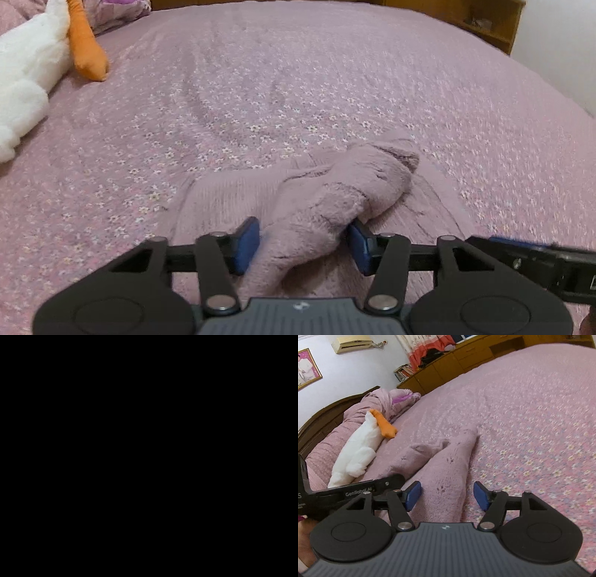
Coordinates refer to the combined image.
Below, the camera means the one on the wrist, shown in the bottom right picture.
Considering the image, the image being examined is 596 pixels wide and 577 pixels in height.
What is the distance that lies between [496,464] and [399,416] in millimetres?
1270

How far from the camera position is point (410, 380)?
2.142 meters

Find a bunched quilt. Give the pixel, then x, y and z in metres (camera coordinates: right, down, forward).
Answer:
[378,404], at (-0.581, -0.404, 1.029)

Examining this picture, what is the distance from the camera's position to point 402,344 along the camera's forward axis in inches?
75.01

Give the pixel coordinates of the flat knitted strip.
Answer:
(448, 476)

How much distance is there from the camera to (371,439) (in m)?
0.718

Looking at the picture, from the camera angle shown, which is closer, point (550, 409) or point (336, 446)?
point (550, 409)

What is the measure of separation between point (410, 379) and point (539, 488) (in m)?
2.491

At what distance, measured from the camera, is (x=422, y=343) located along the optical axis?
5.977 ft

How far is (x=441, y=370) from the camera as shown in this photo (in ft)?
6.349

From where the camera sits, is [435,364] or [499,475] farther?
[435,364]

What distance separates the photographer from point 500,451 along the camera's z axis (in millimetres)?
218

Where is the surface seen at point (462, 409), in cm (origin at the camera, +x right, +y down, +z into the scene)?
(5.3, -14.6, 46.8)

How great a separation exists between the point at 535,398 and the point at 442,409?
406 millimetres

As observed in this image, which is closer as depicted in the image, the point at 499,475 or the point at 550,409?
the point at 499,475

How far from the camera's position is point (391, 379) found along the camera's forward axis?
2.201m

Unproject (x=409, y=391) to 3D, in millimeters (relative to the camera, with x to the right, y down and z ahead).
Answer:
(-431, -697, 1459)

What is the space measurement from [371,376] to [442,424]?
83.28 inches

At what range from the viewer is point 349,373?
1.387 meters
